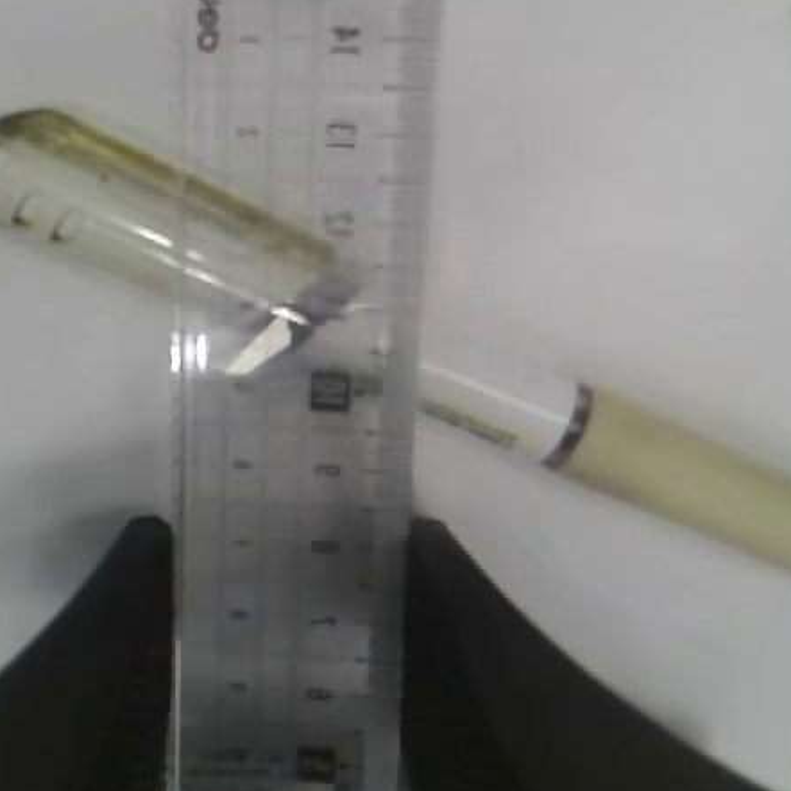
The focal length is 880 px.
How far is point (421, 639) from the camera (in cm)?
10.3
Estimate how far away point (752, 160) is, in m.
0.108
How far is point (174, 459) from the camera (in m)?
0.120
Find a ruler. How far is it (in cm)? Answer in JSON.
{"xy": [306, 95], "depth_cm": 10.8}
